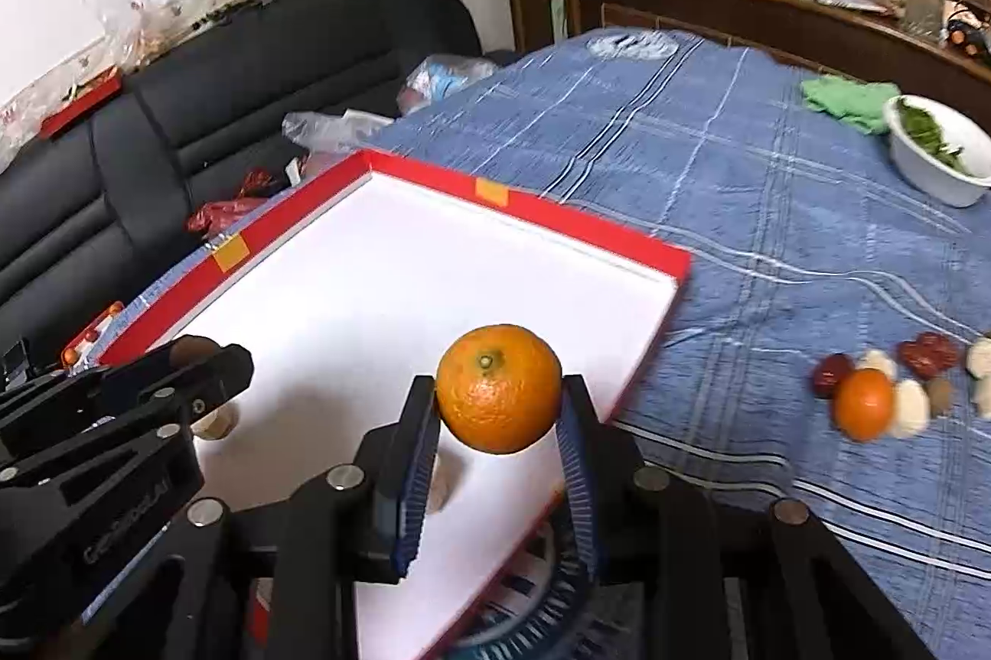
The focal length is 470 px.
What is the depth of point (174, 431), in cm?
9.6
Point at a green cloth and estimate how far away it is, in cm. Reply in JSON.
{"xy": [849, 98], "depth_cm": 41.0}
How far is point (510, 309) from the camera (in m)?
0.255
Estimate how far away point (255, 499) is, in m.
0.182
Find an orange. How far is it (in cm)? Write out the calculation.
Pixel: (500, 386)
Endpoints: (499, 324), (499, 454)
Span in pixels = 454 − 324 = 130 px
Physical span ≈ 3.1 cm
Distance = focal length × physical span / span in pixels = 470 × 3.1 / 130 = 11.2 cm
